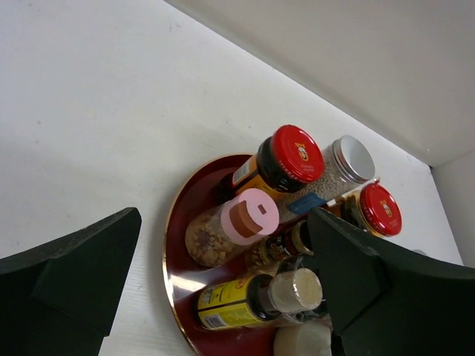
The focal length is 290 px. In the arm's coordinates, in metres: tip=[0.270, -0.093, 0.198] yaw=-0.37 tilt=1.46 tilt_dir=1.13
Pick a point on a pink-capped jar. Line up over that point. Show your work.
Pink-capped jar: at (226, 229)
Spot straight below the gripper: (125, 284)
Error right in the image ≈ 0.064 m
Error up in the image ≈ 0.041 m
Image right, in the arm's axes = (cos(yaw), sin(yaw)) = (cos(-0.37), sin(-0.37)) = (0.932, -0.362)
Image up, in the arm's axes = (-sin(yaw), cos(yaw)) = (0.362, 0.932)
Move = error right × image right + error up × image up = 0.064 × (0.932, -0.362) + 0.041 × (0.362, 0.932) = (0.074, 0.015) m
New position = tip + move = (0.270, -0.093) + (0.074, 0.015) = (0.344, -0.078) m
Length of the move = √(0.074² + 0.015²) = 0.076 m
Lined up already (within 0.02 m)? 0.076 ≥ 0.02, so no
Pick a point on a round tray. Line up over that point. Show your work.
Round tray: at (185, 278)
Spot straight below the gripper: (125, 284)
Error right in the image ≈ 0.061 m
Error up in the image ≈ 0.013 m
Image right, in the arm's axes = (cos(yaw), sin(yaw)) = (cos(-0.37), sin(-0.37)) = (0.932, -0.362)
Image up, in the arm's axes = (-sin(yaw), cos(yaw)) = (0.362, 0.932)
Move = error right × image right + error up × image up = 0.061 × (0.932, -0.362) + 0.013 × (0.362, 0.932) = (0.062, -0.010) m
New position = tip + move = (0.270, -0.093) + (0.062, -0.010) = (0.332, -0.103) m
Length of the move = √(0.062² + (-0.010)²) = 0.063 m
Lined up already (within 0.02 m)? 0.063 ≥ 0.02, so no
